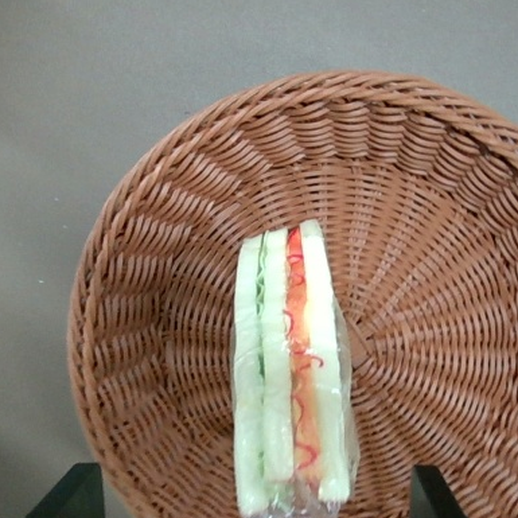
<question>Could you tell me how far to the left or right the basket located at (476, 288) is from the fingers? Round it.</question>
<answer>From here, 12 cm to the right.</answer>
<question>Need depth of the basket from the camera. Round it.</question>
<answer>I'd say 31 cm.</answer>
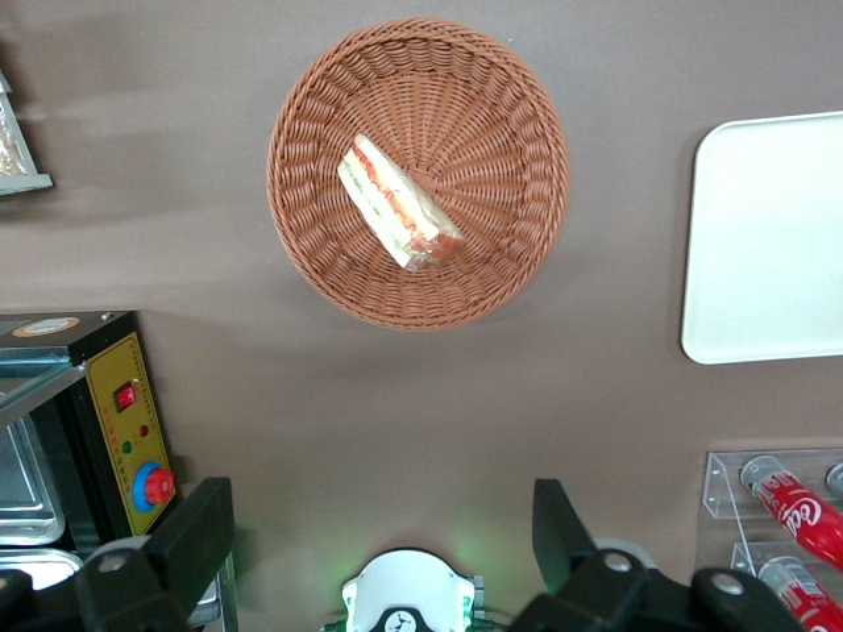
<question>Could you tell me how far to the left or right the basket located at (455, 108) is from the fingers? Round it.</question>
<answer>From here, 4 cm to the right.</answer>
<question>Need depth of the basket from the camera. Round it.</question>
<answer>I'd say 51 cm.</answer>
